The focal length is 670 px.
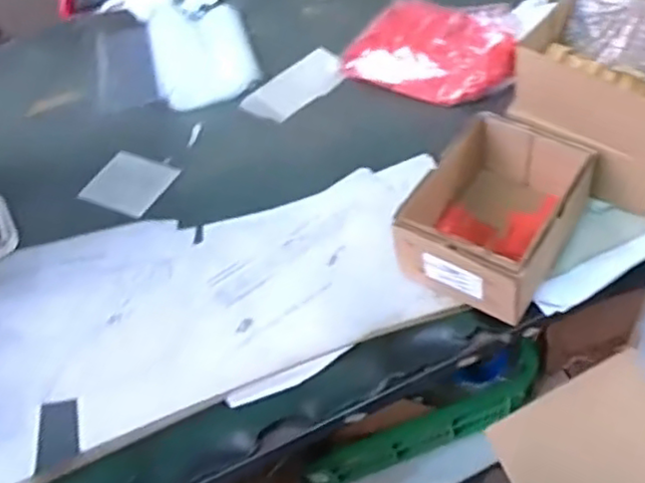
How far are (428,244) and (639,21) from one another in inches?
13.75

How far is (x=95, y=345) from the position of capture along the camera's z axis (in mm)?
815

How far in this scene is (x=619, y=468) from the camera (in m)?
0.643

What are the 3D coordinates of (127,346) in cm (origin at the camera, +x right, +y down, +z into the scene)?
(-20.4, 11.4, 80.8)

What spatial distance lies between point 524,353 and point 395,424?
0.726 feet

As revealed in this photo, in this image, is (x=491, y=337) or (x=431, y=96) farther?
(x=431, y=96)

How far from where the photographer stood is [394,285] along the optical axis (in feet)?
2.544

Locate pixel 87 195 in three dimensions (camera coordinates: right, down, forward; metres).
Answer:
(-0.295, -0.064, 0.963)

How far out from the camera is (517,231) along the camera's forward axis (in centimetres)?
72.0

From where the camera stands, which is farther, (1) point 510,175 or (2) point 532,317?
(1) point 510,175

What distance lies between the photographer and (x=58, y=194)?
1.035m

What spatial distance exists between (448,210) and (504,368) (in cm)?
36.1

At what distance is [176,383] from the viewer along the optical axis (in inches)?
30.02

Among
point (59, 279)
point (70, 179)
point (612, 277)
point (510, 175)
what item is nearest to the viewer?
point (612, 277)

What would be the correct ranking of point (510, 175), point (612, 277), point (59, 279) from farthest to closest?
point (59, 279) > point (510, 175) > point (612, 277)

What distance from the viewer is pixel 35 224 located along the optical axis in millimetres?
1027

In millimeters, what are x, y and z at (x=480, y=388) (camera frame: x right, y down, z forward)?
(247, 225, 1004)

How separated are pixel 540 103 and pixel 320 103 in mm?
354

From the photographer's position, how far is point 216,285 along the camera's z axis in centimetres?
82.6

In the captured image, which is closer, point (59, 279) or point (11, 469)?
point (11, 469)

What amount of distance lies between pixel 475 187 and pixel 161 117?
46.6 cm

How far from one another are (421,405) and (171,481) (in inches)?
16.22

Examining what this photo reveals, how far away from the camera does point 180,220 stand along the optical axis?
0.892 meters
